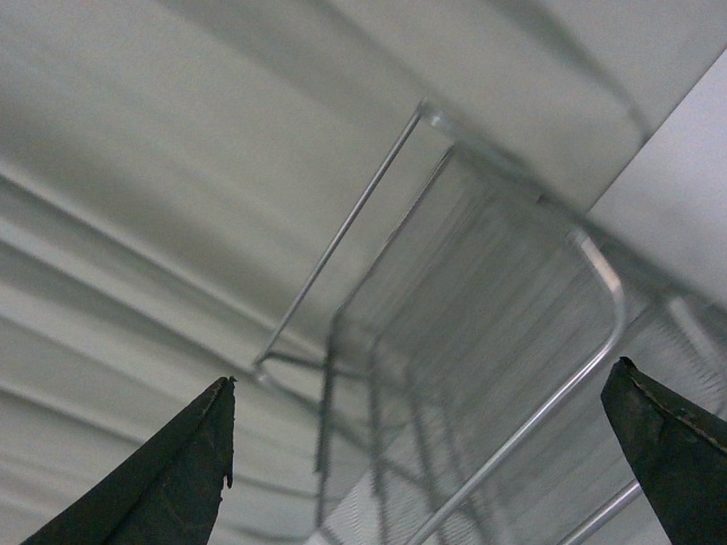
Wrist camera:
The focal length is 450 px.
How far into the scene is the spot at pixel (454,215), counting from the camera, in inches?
20.1 inches.
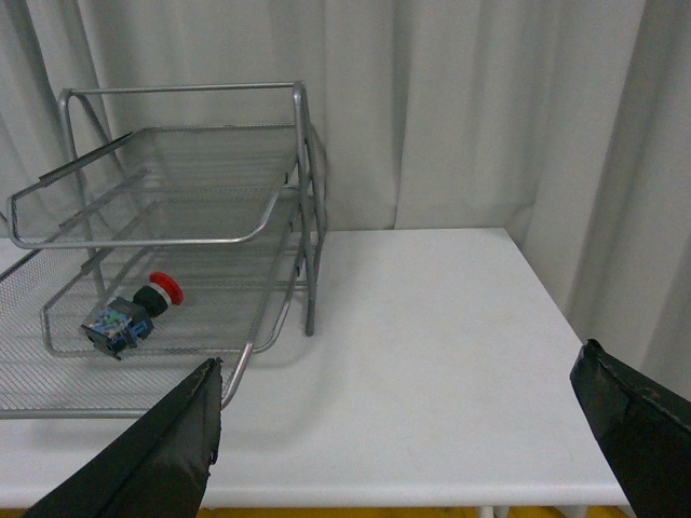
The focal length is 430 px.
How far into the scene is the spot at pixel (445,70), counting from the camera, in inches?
23.8 inches.
